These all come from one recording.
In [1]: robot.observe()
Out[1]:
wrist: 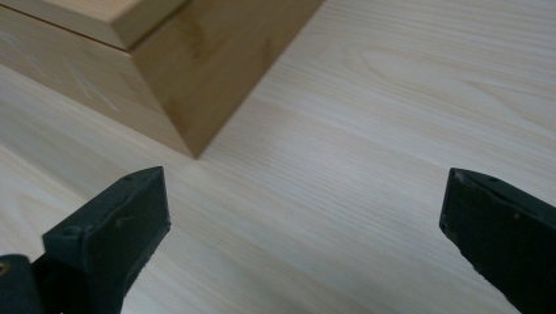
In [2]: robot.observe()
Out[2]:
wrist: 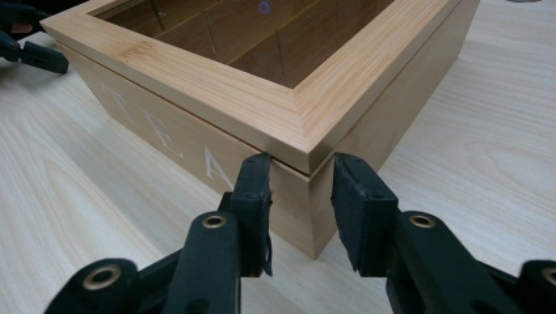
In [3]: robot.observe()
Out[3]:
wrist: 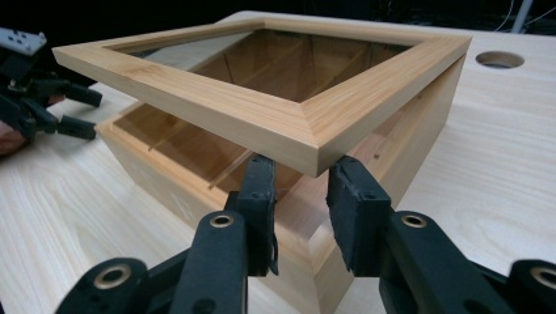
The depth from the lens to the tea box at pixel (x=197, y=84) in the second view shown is 10.5 cm.
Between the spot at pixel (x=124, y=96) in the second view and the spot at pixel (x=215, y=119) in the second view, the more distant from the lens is the spot at pixel (x=124, y=96) in the second view.
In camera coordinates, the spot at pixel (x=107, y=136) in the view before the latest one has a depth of 24.6 cm.
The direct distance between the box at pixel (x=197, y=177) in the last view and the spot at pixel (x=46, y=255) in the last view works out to 18.4 cm.
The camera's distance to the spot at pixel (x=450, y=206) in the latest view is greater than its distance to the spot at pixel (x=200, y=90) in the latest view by 8.5 cm.
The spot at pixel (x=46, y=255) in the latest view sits 24.5 cm from the camera.
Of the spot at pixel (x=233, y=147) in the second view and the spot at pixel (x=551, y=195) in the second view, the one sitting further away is the spot at pixel (x=551, y=195) in the second view.
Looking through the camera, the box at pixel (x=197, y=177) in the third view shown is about 17.3 cm away.
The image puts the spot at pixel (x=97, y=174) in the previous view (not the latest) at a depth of 21.7 cm.
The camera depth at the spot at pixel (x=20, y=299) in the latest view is 21.8 cm.
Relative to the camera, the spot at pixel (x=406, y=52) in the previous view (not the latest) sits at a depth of 10.9 cm.
